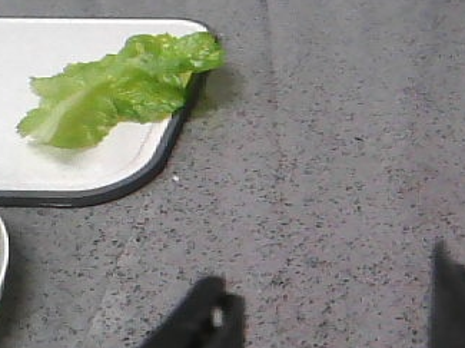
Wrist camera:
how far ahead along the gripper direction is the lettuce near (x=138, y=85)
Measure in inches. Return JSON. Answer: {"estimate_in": 14}
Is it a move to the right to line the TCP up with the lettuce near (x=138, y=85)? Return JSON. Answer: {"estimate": false}
